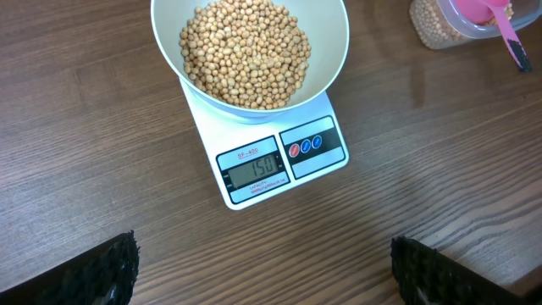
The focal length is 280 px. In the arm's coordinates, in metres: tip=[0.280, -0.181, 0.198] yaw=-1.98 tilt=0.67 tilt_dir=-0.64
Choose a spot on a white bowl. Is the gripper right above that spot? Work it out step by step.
White bowl: at (320, 13)
Where the gripper would land: (235, 220)
Error right in the image: about 0.073 m
Error up in the image: about 0.205 m
Image right, in the arm's axes = (cos(yaw), sin(yaw)) = (cos(-1.98), sin(-1.98)) = (-0.398, -0.917)
Image up, in the arm's axes = (-sin(yaw), cos(yaw)) = (0.917, -0.398)
Move = error right * image right + error up * image up = 0.073 * (-0.398, -0.917) + 0.205 * (0.917, -0.398) = (0.159, -0.149) m
Target = tip + move = (0.280, -0.181) + (0.159, -0.149) = (0.439, -0.330) m
Distance to move = sqrt(0.159^2 + (-0.149)^2) = 0.218 m
Lined up (within 0.02 m)? 0.218 >= 0.02, so no
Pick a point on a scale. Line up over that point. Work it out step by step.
Scale: at (272, 153)
Where the gripper would land: (235, 220)
Error right in the image: about 0.037 m
Error up in the image: about 0.071 m
Image right, in the arm's axes = (cos(yaw), sin(yaw)) = (cos(-1.98), sin(-1.98)) = (-0.398, -0.917)
Image up, in the arm's axes = (-sin(yaw), cos(yaw)) = (0.917, -0.398)
Move = error right * image right + error up * image up = 0.037 * (-0.398, -0.917) + 0.071 * (0.917, -0.398) = (0.050, -0.062) m
Target = tip + move = (0.280, -0.181) + (0.050, -0.062) = (0.330, -0.243) m
Distance to move = sqrt(0.050^2 + (-0.062)^2) = 0.080 m
Lined up already (within 0.02 m)? 0.080 >= 0.02, so no
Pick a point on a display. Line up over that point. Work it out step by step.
Display: at (258, 169)
Where the gripper would land: (235, 220)
Error right in the image: about 0.022 m
Error up in the image: about 0.055 m
Image right, in the arm's axes = (cos(yaw), sin(yaw)) = (cos(-1.98), sin(-1.98)) = (-0.398, -0.917)
Image up, in the arm's axes = (-sin(yaw), cos(yaw)) = (0.917, -0.398)
Move = error right * image right + error up * image up = 0.022 * (-0.398, -0.917) + 0.055 * (0.917, -0.398) = (0.042, -0.042) m
Target = tip + move = (0.280, -0.181) + (0.042, -0.042) = (0.322, -0.223) m
Distance to move = sqrt(0.042^2 + (-0.042)^2) = 0.059 m
Lined up already (within 0.02 m)? 0.059 >= 0.02, so no
